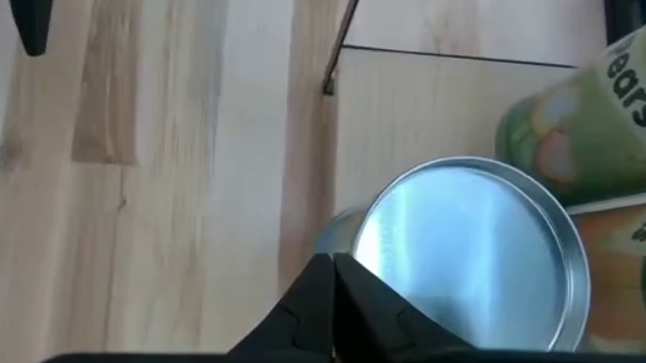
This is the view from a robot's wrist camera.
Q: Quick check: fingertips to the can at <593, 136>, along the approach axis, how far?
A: For the fingertips to be even with the can at <593, 136>, the arm must advance 63 mm.
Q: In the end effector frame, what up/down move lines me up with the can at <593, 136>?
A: In the gripper frame, the vertical correction needed to align with the can at <593, 136> is 25 mm up.
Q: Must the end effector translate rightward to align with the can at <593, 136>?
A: yes
